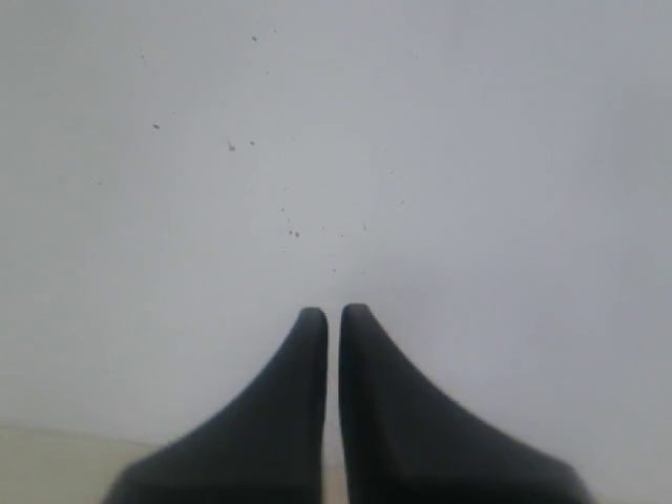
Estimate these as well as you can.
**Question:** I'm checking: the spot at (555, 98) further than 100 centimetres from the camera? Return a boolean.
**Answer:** False

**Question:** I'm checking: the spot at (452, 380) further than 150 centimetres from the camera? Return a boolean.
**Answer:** False

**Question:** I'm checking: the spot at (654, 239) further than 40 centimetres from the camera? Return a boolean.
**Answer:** True

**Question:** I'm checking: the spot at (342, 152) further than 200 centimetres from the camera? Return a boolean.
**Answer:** False

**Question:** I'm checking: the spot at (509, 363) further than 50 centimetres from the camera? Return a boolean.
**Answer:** True

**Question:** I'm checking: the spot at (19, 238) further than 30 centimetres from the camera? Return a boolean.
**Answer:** True

